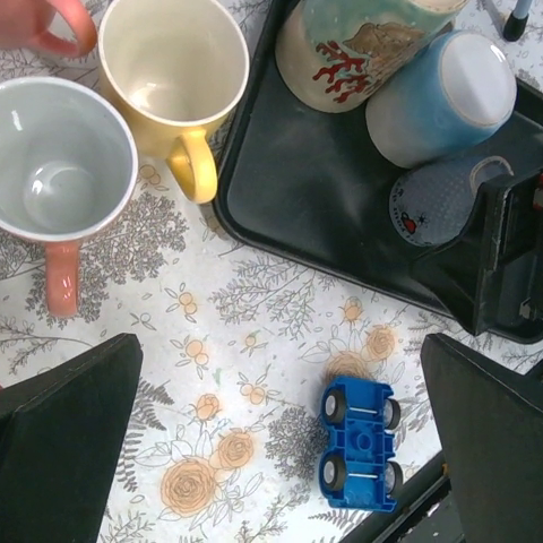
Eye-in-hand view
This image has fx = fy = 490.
How far do the fingertips need to slide left or right to match up with the blue toy car, in millimeters?
54 millimetres to the right
Is the black tray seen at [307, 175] on the gripper's right or left side?
Right
Figure out whether the light blue mug seen at [439, 108] lies left or right of the hand.
Right
How far away does the blue toy car sit from the point where this was shot, in millimeters?
360 millimetres
